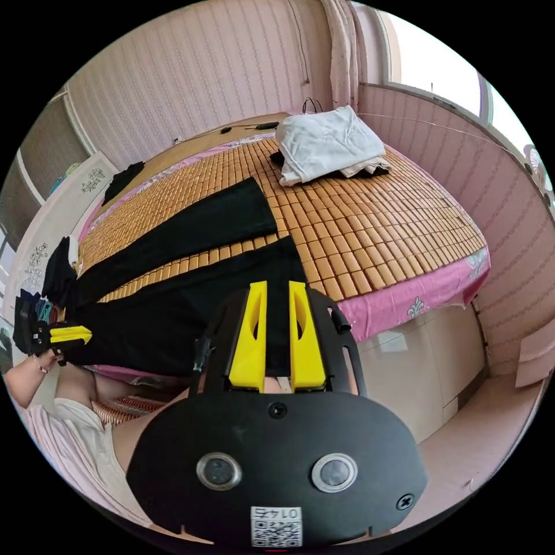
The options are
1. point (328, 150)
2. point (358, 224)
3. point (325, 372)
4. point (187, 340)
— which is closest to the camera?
point (325, 372)

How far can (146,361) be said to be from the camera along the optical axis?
8.95 inches

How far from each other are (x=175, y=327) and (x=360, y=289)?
30.9 centimetres

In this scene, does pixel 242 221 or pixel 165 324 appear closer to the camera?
pixel 165 324

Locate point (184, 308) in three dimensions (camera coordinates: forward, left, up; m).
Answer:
(0.252, 0.160, -0.042)

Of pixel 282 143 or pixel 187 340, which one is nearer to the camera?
pixel 187 340

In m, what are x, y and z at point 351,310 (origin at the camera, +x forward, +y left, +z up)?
(0.227, -0.110, -0.039)

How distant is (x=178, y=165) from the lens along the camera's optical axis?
0.66 m

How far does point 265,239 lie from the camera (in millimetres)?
302

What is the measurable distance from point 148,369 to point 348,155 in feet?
2.21

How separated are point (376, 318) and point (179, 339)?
0.32 m

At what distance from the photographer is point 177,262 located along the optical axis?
0.31 meters

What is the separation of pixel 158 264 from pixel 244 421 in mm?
392

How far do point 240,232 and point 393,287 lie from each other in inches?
11.67

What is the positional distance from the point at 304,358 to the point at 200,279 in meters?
0.27

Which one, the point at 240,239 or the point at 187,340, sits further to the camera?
the point at 240,239

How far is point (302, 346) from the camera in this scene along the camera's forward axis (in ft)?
0.24

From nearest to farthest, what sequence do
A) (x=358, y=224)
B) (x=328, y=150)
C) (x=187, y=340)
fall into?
1. (x=187, y=340)
2. (x=358, y=224)
3. (x=328, y=150)

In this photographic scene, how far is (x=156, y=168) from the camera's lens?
2.610 ft

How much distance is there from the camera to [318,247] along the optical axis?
0.908 ft

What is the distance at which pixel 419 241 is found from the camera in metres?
0.25

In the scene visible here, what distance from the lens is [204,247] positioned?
31.1cm

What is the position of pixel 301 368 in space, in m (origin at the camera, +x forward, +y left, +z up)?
(0.063, -0.010, -0.035)
